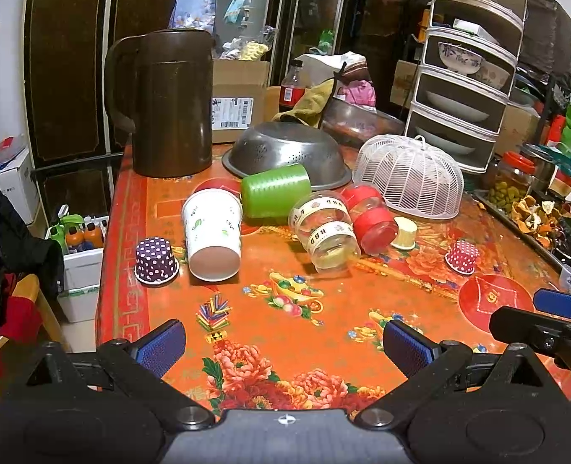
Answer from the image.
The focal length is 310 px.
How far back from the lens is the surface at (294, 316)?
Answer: Roughly 29.7 cm from the viewpoint.
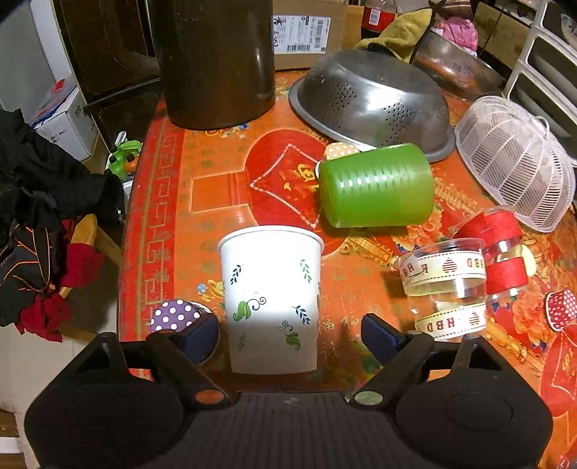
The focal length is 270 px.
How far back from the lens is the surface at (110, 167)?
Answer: Roughly 81.8 cm from the viewpoint.
